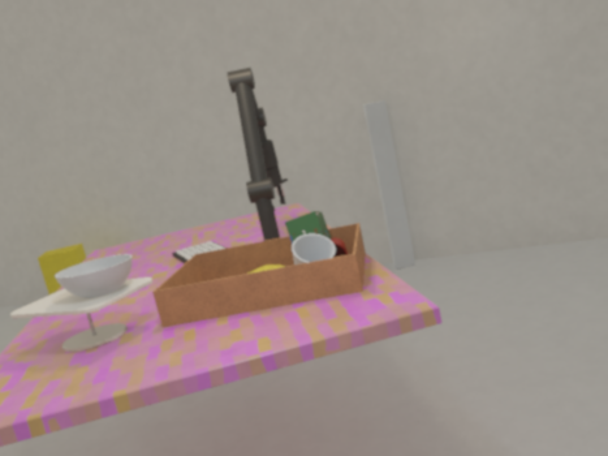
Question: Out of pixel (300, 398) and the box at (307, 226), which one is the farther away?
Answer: The more distant is pixel (300, 398).

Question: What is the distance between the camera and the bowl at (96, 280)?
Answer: Around 1.19 metres.

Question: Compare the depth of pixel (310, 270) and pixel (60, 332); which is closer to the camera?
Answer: It's pixel (310, 270).

